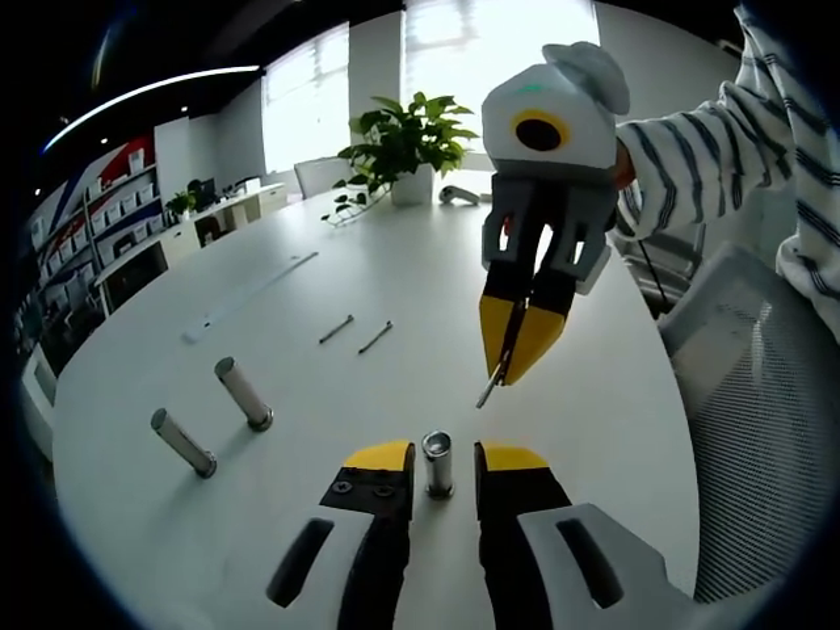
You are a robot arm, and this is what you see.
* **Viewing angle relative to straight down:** 55 deg
